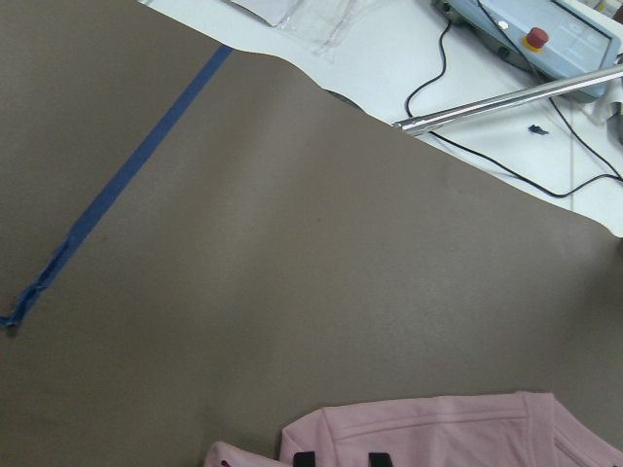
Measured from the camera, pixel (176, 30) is 0.353 metres away.
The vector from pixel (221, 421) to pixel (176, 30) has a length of 0.290 metres.
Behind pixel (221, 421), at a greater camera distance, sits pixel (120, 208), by 0.040 metres.
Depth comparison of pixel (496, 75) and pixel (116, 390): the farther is pixel (496, 75).
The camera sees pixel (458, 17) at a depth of 0.682 metres.
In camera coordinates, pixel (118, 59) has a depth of 0.322 metres.
